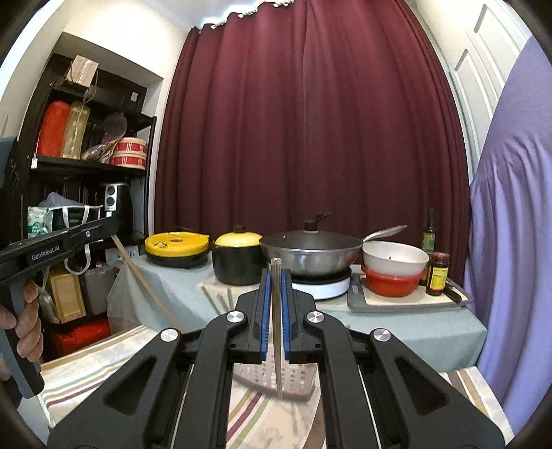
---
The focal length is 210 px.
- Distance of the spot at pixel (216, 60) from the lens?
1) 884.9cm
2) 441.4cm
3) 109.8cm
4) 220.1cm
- 3
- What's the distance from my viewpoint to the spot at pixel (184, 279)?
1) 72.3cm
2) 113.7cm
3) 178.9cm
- 1
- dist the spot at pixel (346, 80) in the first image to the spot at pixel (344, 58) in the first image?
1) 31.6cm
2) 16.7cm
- 2
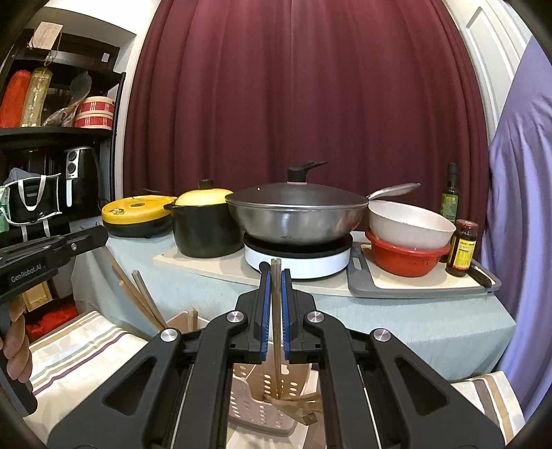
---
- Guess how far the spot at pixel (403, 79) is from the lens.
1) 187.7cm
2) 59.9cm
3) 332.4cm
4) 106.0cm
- 2
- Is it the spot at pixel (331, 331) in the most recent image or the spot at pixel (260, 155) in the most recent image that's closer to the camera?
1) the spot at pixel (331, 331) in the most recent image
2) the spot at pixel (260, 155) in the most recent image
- 1
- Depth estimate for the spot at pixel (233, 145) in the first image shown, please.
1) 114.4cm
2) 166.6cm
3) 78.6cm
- 1
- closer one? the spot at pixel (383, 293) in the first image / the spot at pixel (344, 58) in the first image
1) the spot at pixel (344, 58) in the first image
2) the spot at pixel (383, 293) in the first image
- 2
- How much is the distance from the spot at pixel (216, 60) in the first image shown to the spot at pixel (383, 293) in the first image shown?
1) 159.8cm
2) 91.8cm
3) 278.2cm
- 1
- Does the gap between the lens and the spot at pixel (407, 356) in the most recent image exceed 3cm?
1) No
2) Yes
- 2
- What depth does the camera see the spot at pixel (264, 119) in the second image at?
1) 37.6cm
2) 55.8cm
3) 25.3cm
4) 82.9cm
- 4
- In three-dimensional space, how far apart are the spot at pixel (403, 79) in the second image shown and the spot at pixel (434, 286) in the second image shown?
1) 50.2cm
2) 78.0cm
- 2
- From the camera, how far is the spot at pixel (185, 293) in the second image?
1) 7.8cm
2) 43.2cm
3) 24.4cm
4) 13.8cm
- 2
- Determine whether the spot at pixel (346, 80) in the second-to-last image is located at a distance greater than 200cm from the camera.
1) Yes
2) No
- 2
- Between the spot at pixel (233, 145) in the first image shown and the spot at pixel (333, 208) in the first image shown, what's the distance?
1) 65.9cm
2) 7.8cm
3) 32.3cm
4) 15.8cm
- 1
